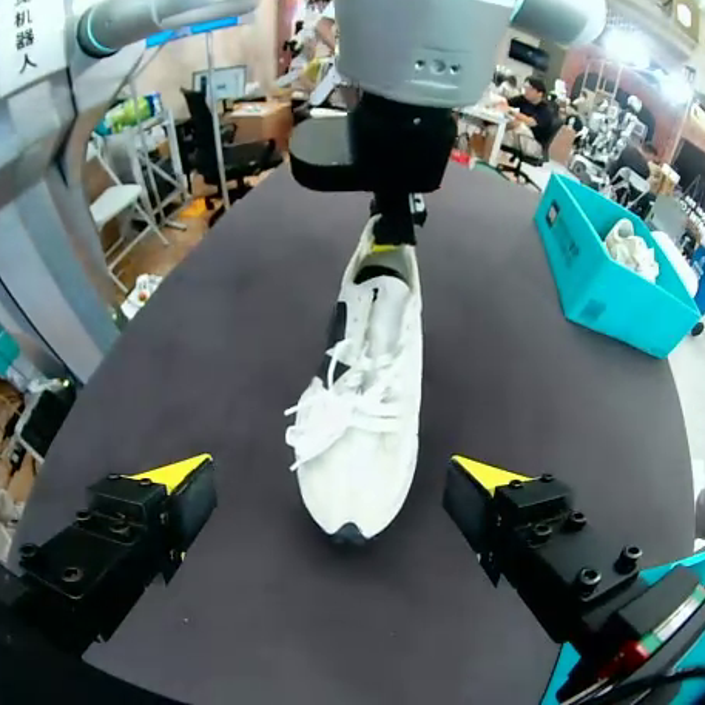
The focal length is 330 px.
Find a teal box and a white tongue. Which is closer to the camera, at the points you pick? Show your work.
Teal box: pixel (610, 300), depth ≈ 37.8 cm
White tongue: pixel (391, 295), depth ≈ 26.1 cm
Comparison: 26.1 < 37.8
Closer to the camera: white tongue
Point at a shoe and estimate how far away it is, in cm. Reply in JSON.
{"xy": [352, 434], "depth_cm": 23.5}
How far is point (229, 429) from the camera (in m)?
0.324
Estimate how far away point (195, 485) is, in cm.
9.2
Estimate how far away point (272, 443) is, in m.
0.317
